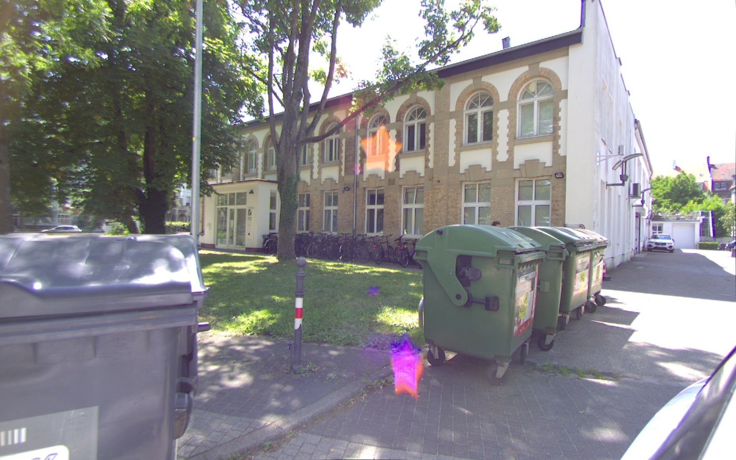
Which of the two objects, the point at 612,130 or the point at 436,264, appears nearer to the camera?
the point at 436,264

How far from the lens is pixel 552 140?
1306 cm

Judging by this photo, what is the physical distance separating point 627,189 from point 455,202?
35.9ft

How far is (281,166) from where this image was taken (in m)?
13.9

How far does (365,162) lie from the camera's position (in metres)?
18.2

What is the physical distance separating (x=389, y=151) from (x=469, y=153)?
3788 mm

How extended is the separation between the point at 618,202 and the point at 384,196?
993cm

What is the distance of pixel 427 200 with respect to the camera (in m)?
16.0

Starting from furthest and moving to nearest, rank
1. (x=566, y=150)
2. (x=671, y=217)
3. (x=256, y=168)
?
(x=671, y=217) > (x=256, y=168) > (x=566, y=150)

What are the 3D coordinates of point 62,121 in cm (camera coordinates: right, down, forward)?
(-1068, -355, 1351)

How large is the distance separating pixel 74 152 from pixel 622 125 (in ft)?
77.5

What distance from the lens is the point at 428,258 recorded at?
3.84 m

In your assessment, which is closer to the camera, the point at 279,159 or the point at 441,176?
the point at 279,159

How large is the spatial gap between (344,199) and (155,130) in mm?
8528

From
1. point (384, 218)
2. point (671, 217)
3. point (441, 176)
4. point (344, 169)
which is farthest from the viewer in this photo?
point (671, 217)

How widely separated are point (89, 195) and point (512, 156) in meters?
14.7

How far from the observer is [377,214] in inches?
709

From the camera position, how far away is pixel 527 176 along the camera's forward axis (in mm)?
13616

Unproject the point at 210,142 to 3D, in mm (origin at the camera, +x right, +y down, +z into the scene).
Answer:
(-5986, -3136, 14925)

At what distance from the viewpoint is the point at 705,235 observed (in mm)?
60727

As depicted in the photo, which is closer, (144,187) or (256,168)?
(144,187)

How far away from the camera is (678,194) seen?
77.2m

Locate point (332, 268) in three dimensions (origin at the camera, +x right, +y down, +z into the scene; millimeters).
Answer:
(-904, 1191, 11087)
